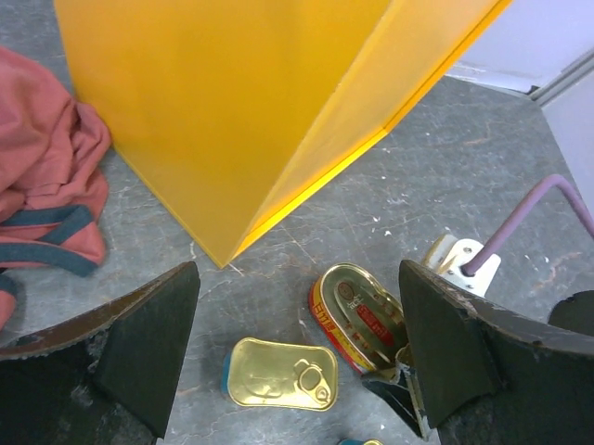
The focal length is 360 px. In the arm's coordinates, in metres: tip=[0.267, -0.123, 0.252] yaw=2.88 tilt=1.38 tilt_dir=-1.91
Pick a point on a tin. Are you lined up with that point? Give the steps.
Tin: pixel (264, 373)
Where the gripper would land if it went straight down: (203, 350)
Offset right in the picture ≈ 0.047 m
Offset up in the picture ≈ -0.022 m
Picture right, in the arm's axes = (cos(yaw), sin(yaw)) = (cos(2.88), sin(2.88)) = (-0.966, 0.259)
Picture up, in the arm's axes = (-sin(yaw), cos(yaw)) = (-0.259, -0.966)
Move = offset right × picture right + offset up × picture up = 0.047 × (-0.966, 0.259) + (-0.022) × (-0.259, -0.966) = (-0.040, 0.033) m
New position = tip + move = (0.267, -0.123) + (-0.040, 0.033) = (0.227, -0.090) m
Length of the move = √((-0.040)² + 0.033²) = 0.052 m
Lined up (within 0.02 m)? 0.052 ≥ 0.02, so no
